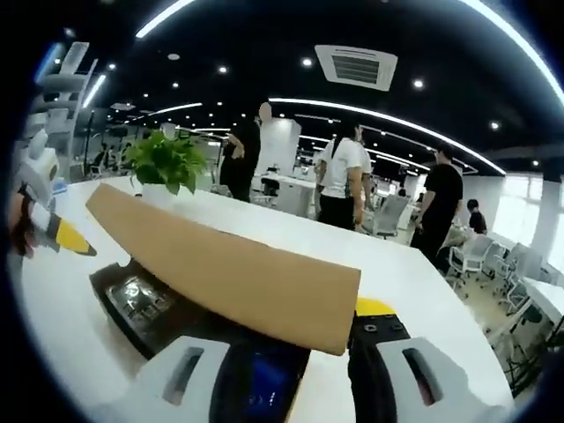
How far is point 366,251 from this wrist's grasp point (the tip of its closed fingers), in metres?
0.634

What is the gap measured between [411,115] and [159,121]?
25.582 ft

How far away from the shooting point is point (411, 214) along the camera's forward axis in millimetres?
4709

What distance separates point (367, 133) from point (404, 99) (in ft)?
9.078

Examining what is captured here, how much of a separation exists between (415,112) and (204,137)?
648.2 centimetres

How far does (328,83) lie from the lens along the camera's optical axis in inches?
103.25

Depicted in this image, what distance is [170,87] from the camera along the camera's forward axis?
2931mm

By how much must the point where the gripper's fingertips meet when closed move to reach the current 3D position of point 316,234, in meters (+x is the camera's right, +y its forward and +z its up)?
(0.079, 0.651, -0.029)

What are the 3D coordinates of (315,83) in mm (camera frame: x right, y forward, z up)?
(353, 2724, 2371)

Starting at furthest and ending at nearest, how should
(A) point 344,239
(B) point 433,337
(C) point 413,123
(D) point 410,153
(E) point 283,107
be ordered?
(D) point 410,153
(E) point 283,107
(C) point 413,123
(A) point 344,239
(B) point 433,337

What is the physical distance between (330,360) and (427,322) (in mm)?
273

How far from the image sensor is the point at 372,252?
0.693 m

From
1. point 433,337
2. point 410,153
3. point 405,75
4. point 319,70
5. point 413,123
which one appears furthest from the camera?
point 410,153

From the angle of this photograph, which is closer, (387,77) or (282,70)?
(387,77)

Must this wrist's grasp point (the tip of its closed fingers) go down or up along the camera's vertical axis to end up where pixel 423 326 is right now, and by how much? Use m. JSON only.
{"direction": "down", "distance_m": 0.198}

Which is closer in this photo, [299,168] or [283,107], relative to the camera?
[283,107]

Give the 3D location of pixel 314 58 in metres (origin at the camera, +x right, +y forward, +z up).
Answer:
(0.268, 1.950, 2.239)

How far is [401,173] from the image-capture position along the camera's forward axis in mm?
2813

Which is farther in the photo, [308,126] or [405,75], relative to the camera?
[308,126]

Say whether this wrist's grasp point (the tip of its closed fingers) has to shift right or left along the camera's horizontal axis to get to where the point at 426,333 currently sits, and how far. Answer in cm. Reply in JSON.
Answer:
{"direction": "right", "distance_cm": 27.3}

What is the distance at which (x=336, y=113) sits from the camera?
4259 millimetres

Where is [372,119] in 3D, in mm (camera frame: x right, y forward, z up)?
(1951, 3982, 2423)

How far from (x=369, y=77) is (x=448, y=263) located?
2856mm

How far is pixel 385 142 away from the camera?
5.172 m

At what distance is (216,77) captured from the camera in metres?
2.715

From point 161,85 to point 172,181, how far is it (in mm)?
4646

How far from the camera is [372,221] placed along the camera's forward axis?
2.259 metres
